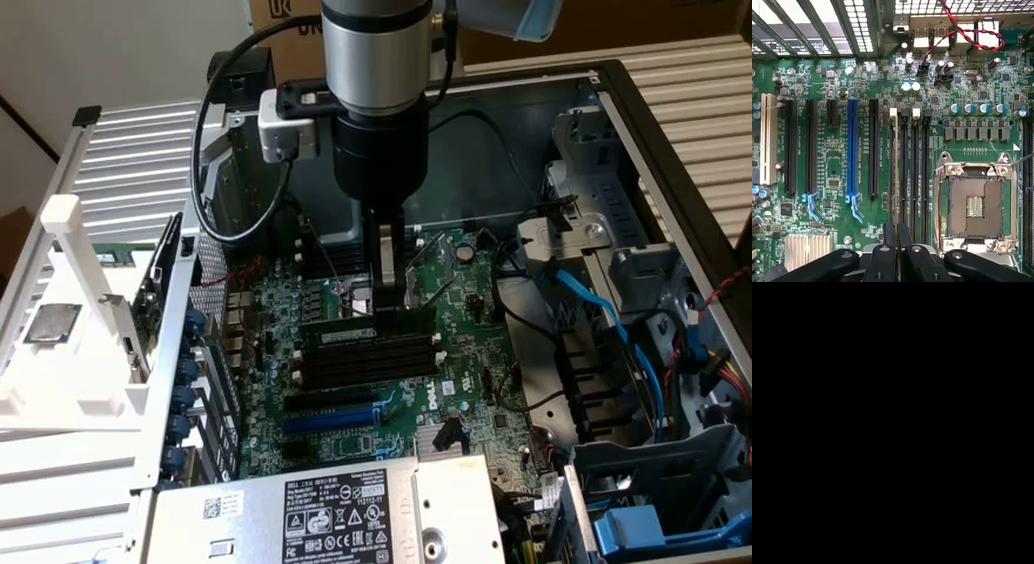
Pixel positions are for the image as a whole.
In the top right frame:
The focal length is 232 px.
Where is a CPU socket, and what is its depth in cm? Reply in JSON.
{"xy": [978, 203], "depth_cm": 21.7}
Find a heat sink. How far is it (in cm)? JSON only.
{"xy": [809, 250], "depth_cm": 21.9}
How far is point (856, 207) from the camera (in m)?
0.212
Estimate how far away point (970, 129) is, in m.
0.214
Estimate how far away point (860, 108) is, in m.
0.226
